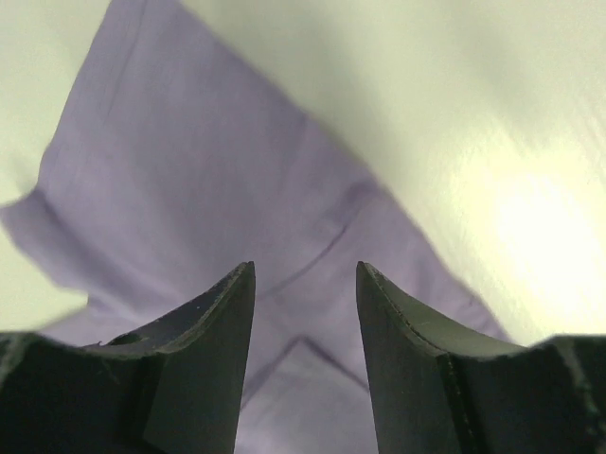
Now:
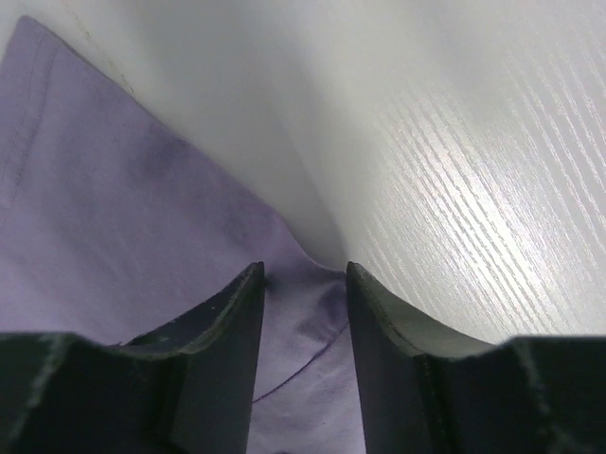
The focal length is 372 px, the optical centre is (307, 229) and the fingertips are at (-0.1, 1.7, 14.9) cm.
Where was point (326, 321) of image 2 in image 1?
[344, 208]
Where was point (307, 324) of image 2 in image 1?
[329, 213]
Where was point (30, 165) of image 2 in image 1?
[124, 77]
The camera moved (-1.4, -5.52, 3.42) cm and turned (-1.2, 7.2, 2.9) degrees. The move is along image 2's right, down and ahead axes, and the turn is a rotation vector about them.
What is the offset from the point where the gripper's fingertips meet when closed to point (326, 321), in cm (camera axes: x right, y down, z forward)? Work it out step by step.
Match in image 1: (344, 208)
Lens distortion: small
Corrected for the turn = (344, 208) rotated by (1.2, -7.2, -2.9) degrees = (296, 200)
Shift in y = 200 - 321 = -121 px
Pixels from centre = 200 - 229 = -29 px
Depth = (focal length * move down - pixels from centre * move ahead) / shift = (372 * (-5.52) - (-29) * 3.42) / (-121) = (-2053.44 - (-99.18)) / (-121) = -1954.26 / (-121) = 16.2 cm
Right of the camera = (x - centre x) * depth / focal length = (326 - 307) * 16.2 / 372 = 0.8 cm
Down from the camera = (y - centre y) * depth / focal length = (321 - 229) * 16.2 / 372 = 4.0 cm
Offset = (right, down, depth) - fingertips = (0.8, 4.0, 16.2) - (-0.1, 1.7, 14.9) = (0.9, 2.3, 1.3) cm
Would closing now pinch that exact spot? no
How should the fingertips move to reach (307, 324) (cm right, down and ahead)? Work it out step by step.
Match in image 1: (329, 213)
Lens distortion: small
Corrected for the turn = (329, 213) rotated by (1.2, -7.2, -2.9) degrees = (281, 205)
Shift in y = 205 - 324 = -119 px
Pixels from centre = 205 - 229 = -24 px
Depth = (focal length * move down - pixels from centre * move ahead) / shift = (372 * (-5.52) - (-24) * 3.42) / (-119) = (-2053.44 - (-82.08)) / (-119) = -1971.36 / (-119) = 16.6 cm
Right of the camera = (x - centre x) * depth / focal length = (307 - 307) * 16.6 / 372 = 0.0 cm
Down from the camera = (y - centre y) * depth / focal length = (324 - 229) * 16.6 / 372 = 4.2 cm
Offset = (right, down, depth) - fingertips = (0.0, 4.2, 16.6) - (-0.1, 1.7, 14.9) = (0.1, 2.5, 1.7) cm
Would closing now pinch that exact spot? no
